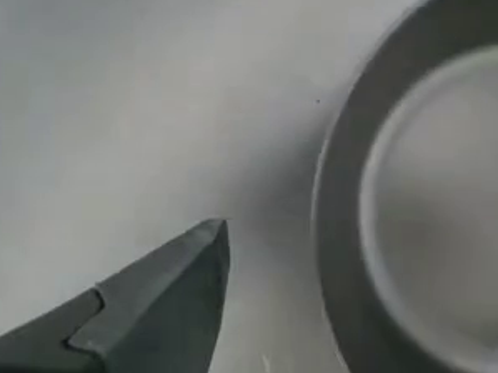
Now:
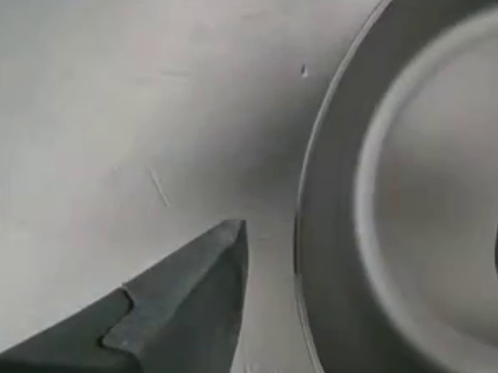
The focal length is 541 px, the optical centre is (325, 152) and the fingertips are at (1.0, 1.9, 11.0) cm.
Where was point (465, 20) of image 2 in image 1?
[447, 63]
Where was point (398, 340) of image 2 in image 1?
[408, 342]
